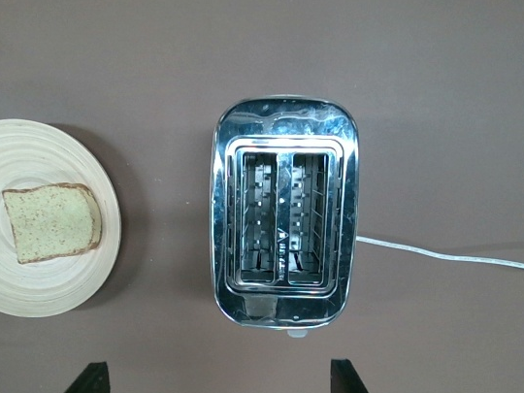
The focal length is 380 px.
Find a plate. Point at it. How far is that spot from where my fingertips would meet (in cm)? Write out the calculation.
Where the fingertips would meet: at (220, 367), depth ≈ 16.4 cm
Plate: at (11, 153), depth ≈ 56.1 cm
Forward = object depth - fingertip depth = 56.1 - 16.4 = 39.7 cm
Right of the fingertips ≈ -34.1 cm
Down from the fingertips ≈ -17.5 cm
Total distance = √(forward² + right² + down²) = √(39.7² + (-34.1)² + (-17.5)²) = 55.2 cm
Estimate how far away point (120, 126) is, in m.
0.570
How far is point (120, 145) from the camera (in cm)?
57.5
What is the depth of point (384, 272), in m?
0.578
